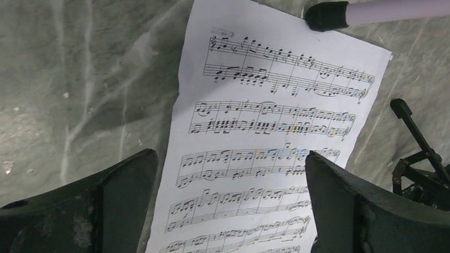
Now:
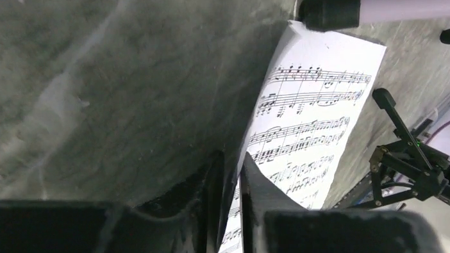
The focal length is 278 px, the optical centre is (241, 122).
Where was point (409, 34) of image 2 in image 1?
[429, 53]
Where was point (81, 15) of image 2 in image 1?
[162, 1]
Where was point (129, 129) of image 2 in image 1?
[178, 76]
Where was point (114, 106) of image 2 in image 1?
[171, 58]
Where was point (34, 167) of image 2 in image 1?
[123, 85]
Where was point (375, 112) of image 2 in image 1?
[397, 124]
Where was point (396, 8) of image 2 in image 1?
[371, 12]
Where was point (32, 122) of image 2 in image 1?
[127, 57]
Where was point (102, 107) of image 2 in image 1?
[165, 57]
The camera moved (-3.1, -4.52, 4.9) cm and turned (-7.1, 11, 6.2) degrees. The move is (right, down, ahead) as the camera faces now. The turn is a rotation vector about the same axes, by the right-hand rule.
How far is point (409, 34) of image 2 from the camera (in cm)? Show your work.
Same point in image 1: (429, 53)
Lens distortion: small
Corrected for the turn = (429, 53) rotated by (7.1, -11, -6.2) degrees = (356, 8)
Parallax in x = 356 - 409 = -53 px
Pixels from centre = 356 - 241 = 115 px
Depth = (focal length × move right - pixels from centre × move ahead) / parallax = (278 × (-3.1) - 115 × 4.9) / (-53) = (-861.8 - 563.5) / (-53) = -1425.3 / (-53) = 26.9 cm
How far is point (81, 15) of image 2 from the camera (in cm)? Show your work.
Same point in image 1: (162, 1)
Lens distortion: small
Corrected for the turn = (162, 1) rotated by (7.1, -11, -6.2) degrees = (75, -41)
Parallax in y = -41 - 15 = -56 px
Pixels from centre = -41 - 122 = -163 px
Depth = (focal length × move down - pixels from centre × move ahead) / parallax = (278 × (-4.52) - (-163) × 4.9) / (-56) = (-1256.56 - (-798.7)) / (-56) = -457.86 / (-56) = 8.2 cm
